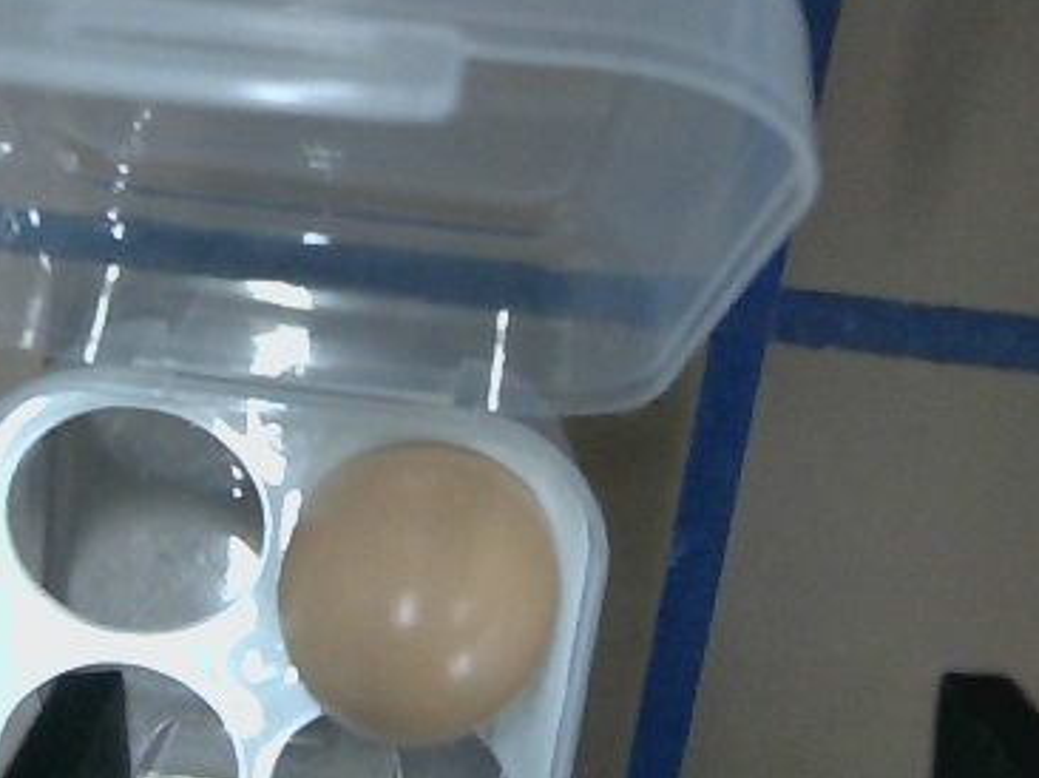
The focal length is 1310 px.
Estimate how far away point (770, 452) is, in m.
0.230
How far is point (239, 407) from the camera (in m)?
0.197
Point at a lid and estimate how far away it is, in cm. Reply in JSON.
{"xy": [293, 174], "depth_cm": 21.8}
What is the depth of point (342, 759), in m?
0.230
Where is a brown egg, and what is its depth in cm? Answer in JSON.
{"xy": [421, 586], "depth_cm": 18.3}
